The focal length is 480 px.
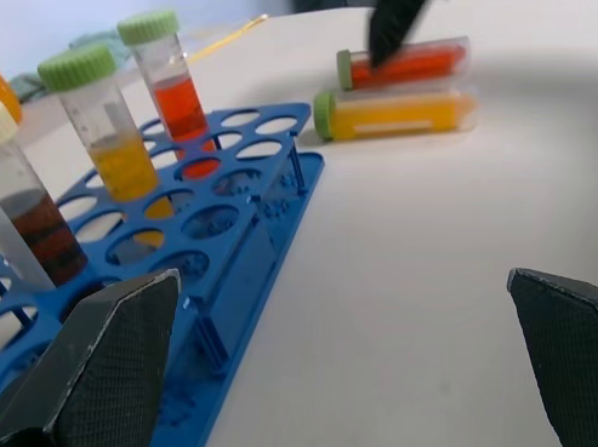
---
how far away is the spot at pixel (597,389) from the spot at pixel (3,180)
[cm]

19.5 cm.

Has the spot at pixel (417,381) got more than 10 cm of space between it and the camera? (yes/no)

Yes.

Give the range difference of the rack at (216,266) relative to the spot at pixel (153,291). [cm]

10.5 cm.

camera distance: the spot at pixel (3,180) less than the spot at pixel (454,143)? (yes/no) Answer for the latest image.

Yes.

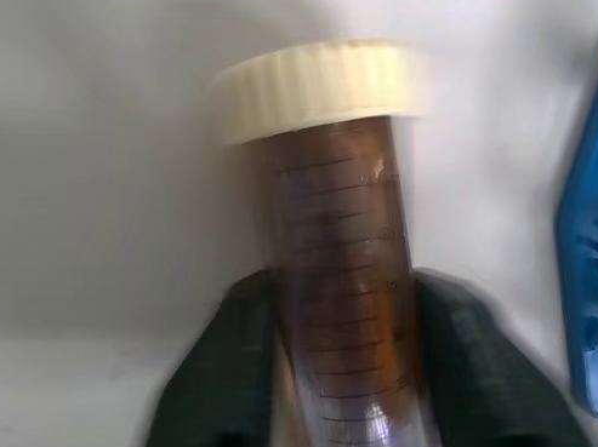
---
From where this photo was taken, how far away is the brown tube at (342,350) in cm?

8.3 cm.

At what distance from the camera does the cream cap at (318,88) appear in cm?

7.4 cm.

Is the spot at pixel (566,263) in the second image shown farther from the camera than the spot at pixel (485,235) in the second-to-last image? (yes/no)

No.

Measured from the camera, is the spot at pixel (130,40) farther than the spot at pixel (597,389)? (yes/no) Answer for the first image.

Yes.

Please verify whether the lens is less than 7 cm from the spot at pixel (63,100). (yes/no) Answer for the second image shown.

No.

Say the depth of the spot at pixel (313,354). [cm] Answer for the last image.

8.6 cm.

